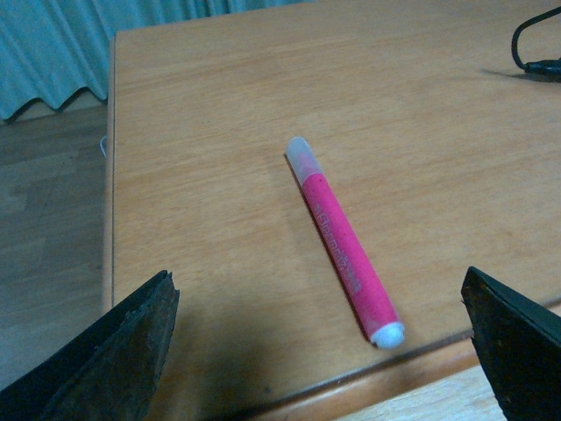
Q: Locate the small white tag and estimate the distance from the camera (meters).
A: I can't see the small white tag here.
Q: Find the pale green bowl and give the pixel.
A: I can't see the pale green bowl here.
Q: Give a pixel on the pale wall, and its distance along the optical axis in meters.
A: There isn't a pale wall in this view.
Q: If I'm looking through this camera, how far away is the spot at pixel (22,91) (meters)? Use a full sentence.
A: The distance from the camera to the spot at pixel (22,91) comes out to 1.099 m.
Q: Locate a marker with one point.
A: (344,241)
